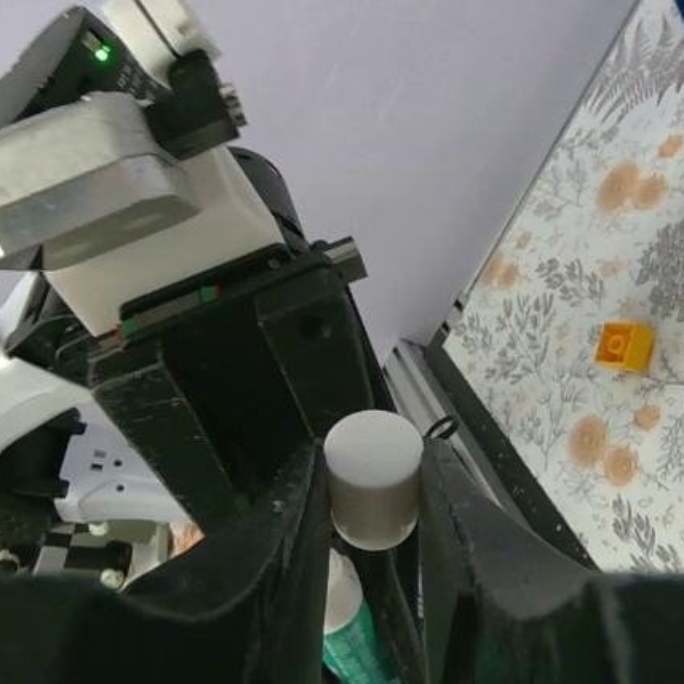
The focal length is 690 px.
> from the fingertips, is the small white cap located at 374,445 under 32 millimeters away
Yes
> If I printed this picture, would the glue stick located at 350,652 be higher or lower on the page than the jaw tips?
Lower
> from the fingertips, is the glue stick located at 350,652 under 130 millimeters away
Yes
